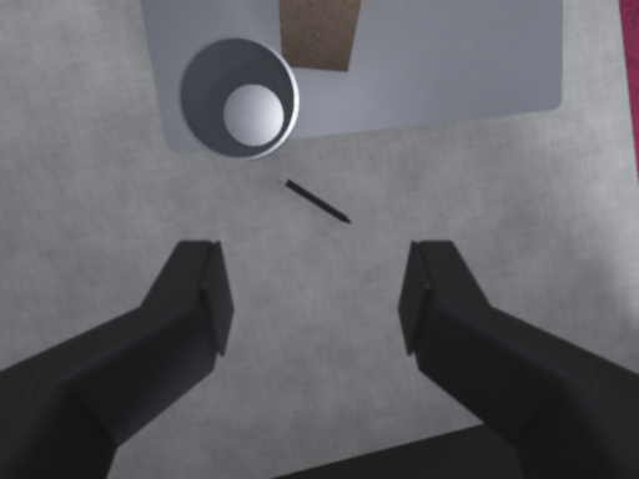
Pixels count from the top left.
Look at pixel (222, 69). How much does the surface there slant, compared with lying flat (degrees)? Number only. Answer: 79
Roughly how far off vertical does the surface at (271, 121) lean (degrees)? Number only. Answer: 90
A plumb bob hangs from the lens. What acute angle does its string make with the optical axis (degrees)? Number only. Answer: 10
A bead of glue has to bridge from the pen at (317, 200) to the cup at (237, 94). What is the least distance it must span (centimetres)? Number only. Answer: 3.2
